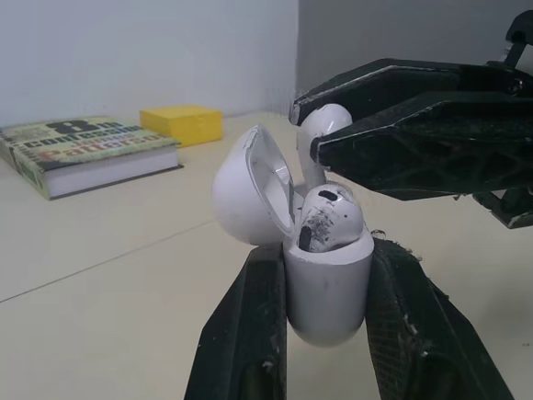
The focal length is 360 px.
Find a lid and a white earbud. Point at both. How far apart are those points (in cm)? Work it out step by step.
Lid: at (252, 188), depth ≈ 7.5 cm
White earbud: at (329, 119), depth ≈ 8.7 cm
Offset in the image plane ≈ 2.5 cm
Depth offset = 8.7 - 7.5 = 1.2 cm
Straight-line distance = sqrt(offset in the image plane^2 + depth offset^2) = sqrt(2.5^2 + 1.2^2) = 2.8 cm
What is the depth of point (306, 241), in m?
0.08
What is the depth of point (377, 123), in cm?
8.3
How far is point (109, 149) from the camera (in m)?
0.43
